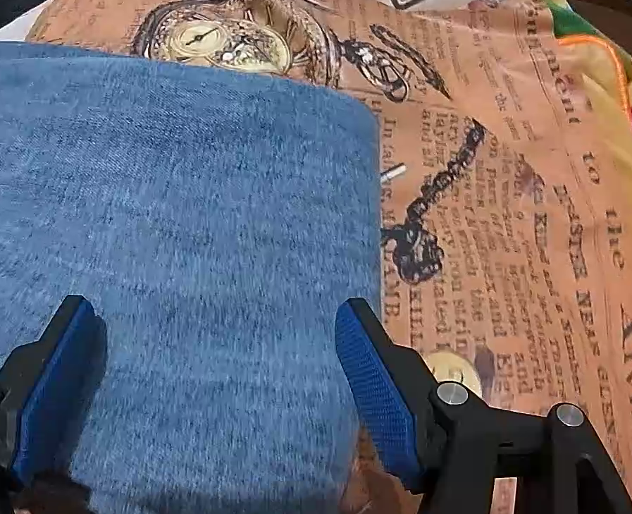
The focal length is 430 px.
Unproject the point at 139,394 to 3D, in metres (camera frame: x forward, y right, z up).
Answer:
(0.105, -0.045, -0.038)

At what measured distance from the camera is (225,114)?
149 millimetres

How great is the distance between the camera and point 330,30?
24.1 cm

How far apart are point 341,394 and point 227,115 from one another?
4.05 inches

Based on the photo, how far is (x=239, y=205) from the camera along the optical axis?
138mm

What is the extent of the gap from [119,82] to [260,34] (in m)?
0.13

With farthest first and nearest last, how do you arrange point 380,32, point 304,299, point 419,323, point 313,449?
point 380,32 → point 419,323 → point 304,299 → point 313,449

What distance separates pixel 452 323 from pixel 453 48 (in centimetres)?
23.1

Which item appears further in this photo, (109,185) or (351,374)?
(109,185)

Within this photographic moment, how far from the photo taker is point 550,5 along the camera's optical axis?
0.951 feet

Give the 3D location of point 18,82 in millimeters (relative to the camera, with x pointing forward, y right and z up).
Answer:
(147, -128, 75)

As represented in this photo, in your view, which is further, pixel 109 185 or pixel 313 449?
pixel 109 185

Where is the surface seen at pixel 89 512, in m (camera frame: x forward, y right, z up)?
(0.087, -0.052, -0.069)

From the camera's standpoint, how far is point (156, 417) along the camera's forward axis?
0.10 metres

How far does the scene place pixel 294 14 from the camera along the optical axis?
0.24 m

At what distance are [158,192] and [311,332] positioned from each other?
6.7 centimetres

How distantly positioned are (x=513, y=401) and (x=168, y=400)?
0.13 meters

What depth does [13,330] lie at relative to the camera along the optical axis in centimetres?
10.4

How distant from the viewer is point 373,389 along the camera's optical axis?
93 mm

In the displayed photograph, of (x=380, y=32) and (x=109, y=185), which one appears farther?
(x=380, y=32)

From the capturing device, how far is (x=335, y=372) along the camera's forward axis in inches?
4.67

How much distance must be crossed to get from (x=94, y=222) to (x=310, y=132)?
0.272 ft

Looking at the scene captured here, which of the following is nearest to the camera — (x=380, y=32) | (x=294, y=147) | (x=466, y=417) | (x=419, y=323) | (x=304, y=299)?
(x=466, y=417)
